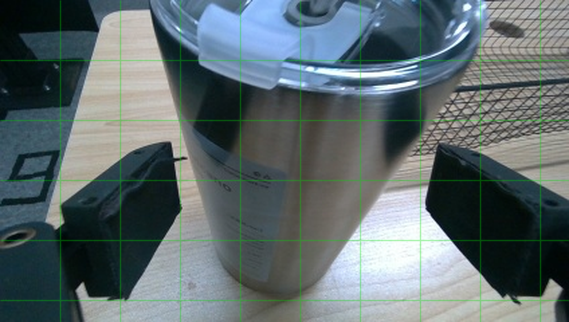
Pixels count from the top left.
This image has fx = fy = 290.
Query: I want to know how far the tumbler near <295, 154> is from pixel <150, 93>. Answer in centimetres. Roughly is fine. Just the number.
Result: 26
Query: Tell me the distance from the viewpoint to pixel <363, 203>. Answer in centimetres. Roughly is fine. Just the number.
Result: 10
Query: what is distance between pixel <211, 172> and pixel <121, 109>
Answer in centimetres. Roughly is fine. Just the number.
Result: 22
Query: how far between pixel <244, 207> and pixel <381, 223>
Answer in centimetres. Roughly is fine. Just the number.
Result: 15
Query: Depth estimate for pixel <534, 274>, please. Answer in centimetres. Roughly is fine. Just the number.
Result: 6
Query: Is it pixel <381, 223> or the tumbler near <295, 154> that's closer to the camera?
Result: tumbler near <295, 154>
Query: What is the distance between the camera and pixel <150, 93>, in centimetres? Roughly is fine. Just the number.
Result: 28
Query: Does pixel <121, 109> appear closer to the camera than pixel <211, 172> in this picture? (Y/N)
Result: N
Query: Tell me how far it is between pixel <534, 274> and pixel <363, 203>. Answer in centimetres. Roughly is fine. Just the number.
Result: 5
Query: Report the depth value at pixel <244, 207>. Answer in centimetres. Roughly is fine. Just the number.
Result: 10
